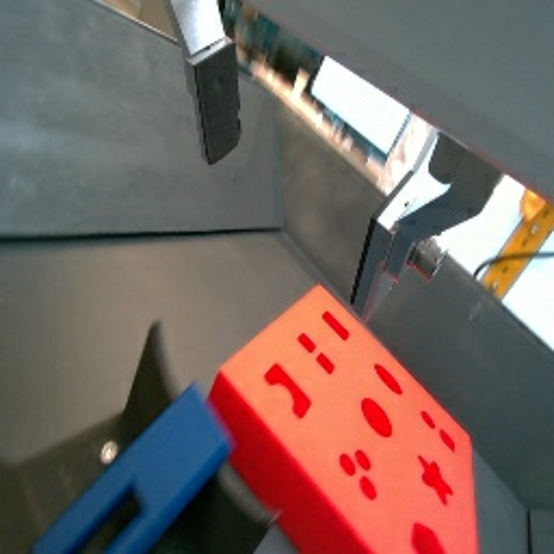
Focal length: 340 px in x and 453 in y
Input: Pixel (433, 526) is it farther from camera than pixel (228, 243)? Write 1 for yes and 0 for no.
Output: 0
Input: How far away from the viewer does pixel (213, 312) sit?
Output: 39.0 cm
Input: Say which is nearer to the lens: pixel (282, 390) or pixel (76, 483).
Output: Pixel (76, 483)
Input: Let me know the depth of pixel (135, 176).
Output: 40.7 cm
Input: Range to pixel (232, 310)?
Output: 41.2 cm
Input: Between pixel (76, 483) and pixel (228, 243), what's the distance?
Output: 33.9 cm
Input: Please determine how far apart pixel (282, 390) and pixel (213, 312) are.
Output: 13.5 cm
Input: Calculate the distance from pixel (135, 176) to pixel (232, 310).
Output: 17.0 cm
